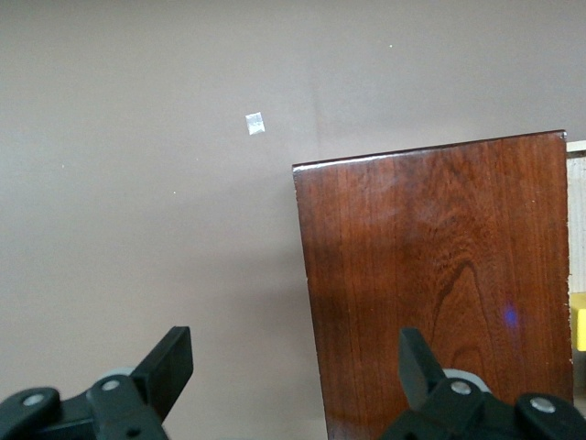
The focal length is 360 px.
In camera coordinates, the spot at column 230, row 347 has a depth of 590 mm.
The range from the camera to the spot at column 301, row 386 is 595 mm.
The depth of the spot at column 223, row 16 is 522 mm.
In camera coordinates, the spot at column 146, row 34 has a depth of 530 mm.
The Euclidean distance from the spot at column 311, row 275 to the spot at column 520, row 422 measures 264 mm.
